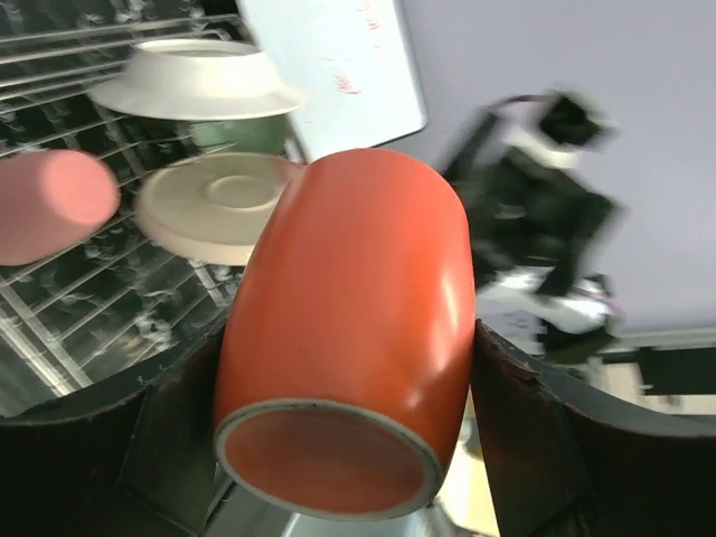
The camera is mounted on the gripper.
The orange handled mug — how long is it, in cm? 11.5
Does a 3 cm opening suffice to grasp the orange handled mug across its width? no
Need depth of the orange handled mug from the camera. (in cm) 9.9
